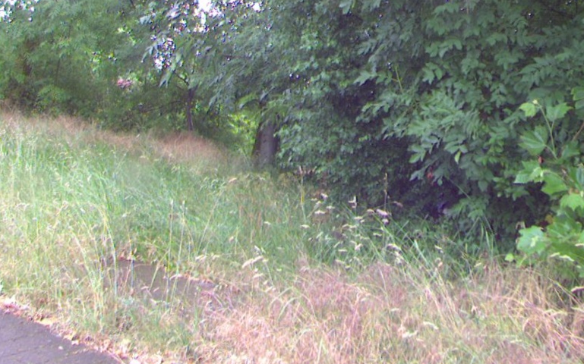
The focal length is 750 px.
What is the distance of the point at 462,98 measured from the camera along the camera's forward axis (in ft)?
14.7

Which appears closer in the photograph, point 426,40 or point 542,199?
point 426,40

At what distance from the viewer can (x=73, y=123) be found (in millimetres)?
14186

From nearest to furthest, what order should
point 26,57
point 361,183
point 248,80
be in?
point 361,183 → point 248,80 → point 26,57

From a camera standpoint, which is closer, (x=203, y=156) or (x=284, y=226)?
(x=284, y=226)

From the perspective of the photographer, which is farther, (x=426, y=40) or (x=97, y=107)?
(x=97, y=107)

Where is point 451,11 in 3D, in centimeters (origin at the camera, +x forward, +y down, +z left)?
(429, -96, -93)

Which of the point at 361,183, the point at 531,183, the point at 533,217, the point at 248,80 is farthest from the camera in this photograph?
the point at 248,80

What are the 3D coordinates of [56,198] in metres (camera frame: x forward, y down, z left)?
(6.63, 0.13, 2.06)

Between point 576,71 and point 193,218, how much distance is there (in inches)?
146

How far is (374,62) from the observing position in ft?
15.8

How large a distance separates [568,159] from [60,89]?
1486 centimetres

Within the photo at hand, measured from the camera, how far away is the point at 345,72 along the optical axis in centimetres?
540

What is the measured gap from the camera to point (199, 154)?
14.3 meters

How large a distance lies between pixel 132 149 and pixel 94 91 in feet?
12.1

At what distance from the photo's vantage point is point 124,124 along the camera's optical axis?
16.5 metres

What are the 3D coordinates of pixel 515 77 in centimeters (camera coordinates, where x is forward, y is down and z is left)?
(446, -61, -135)

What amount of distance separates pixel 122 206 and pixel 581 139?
3.88 metres

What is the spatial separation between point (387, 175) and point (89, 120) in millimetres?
10835

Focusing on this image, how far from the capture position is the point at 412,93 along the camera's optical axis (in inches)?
188

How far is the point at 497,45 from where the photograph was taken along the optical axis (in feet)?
14.2

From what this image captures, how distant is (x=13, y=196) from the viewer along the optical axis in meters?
6.02

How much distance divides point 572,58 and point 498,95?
22.2 inches
